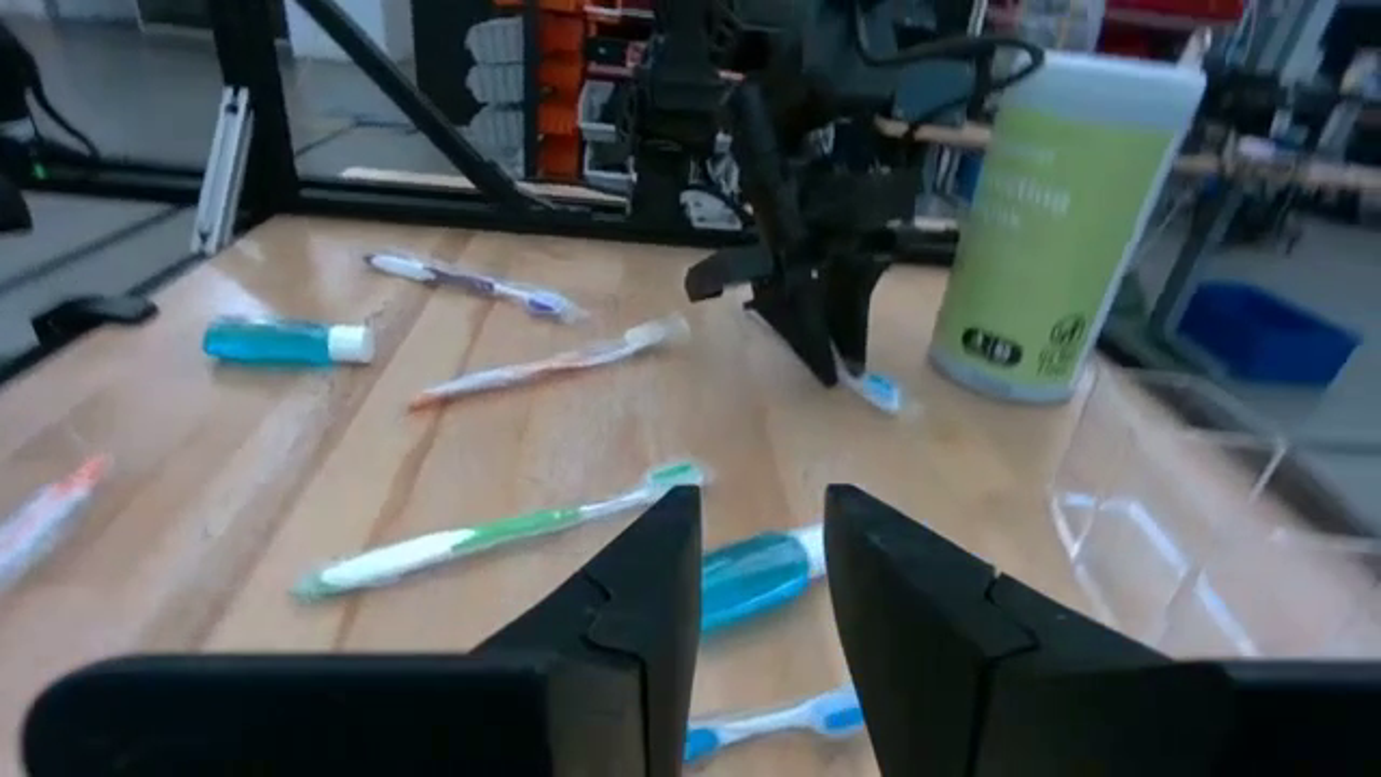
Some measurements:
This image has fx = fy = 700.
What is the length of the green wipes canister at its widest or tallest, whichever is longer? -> 8.4 inches
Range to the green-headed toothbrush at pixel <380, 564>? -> 11.3 inches
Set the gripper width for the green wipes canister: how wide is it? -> 4.0 inches
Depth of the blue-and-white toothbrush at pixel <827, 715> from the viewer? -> 9.8 inches
